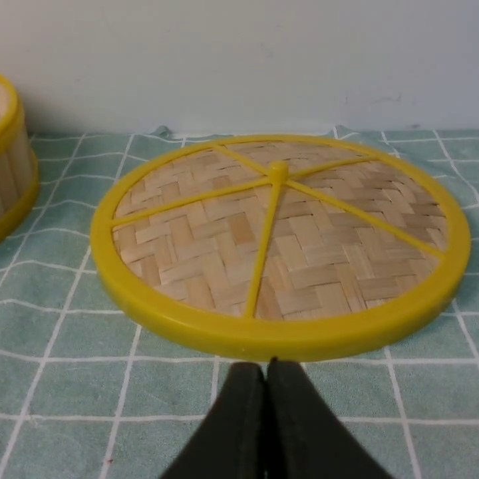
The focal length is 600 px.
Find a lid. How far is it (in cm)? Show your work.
Position in the image: (287, 231)
Edges: (92, 247), (468, 247)
Size in the image = 468 - 92 = 376 px
Actual size ≈ 22.3 cm
Distance from the camera = focal length × actual size / size in the image = 600 × 22.3 / 376 = 35.6 cm
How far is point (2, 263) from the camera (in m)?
0.387
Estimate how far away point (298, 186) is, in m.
0.402
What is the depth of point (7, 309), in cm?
35.0
